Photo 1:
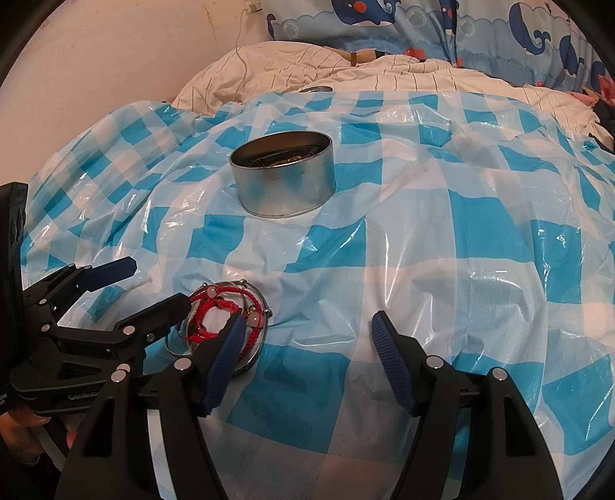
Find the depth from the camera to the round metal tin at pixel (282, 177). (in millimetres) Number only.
180
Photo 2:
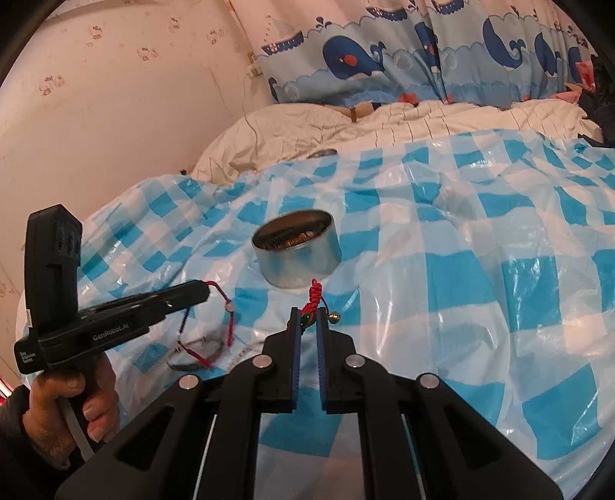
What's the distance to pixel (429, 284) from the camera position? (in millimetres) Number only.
157
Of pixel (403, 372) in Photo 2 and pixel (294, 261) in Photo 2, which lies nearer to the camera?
pixel (403, 372) in Photo 2
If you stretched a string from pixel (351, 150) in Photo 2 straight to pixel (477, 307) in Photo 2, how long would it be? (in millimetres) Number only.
598
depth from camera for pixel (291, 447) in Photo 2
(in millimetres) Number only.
113
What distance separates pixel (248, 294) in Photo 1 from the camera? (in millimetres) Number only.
151
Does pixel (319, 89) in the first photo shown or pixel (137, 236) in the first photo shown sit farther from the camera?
pixel (319, 89) in the first photo shown
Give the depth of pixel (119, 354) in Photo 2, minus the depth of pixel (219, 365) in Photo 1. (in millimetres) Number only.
154
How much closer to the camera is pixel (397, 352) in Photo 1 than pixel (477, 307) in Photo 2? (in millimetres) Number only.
43
